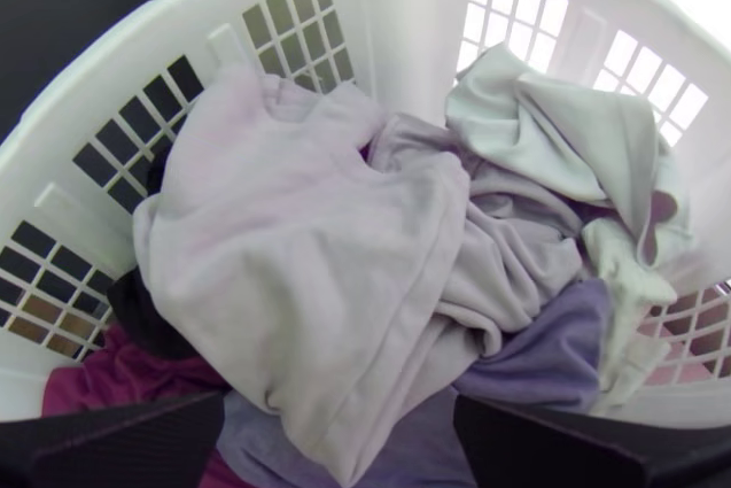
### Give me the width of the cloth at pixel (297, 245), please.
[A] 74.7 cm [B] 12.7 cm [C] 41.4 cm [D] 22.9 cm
B

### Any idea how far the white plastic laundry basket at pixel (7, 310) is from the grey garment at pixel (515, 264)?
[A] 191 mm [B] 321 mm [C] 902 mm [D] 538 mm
B

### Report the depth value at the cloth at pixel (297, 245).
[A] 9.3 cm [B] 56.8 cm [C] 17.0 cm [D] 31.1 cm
C

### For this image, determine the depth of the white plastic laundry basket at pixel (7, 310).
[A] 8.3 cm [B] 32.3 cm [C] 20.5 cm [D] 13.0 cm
C

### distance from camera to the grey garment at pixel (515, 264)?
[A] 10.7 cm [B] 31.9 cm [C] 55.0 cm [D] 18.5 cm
D

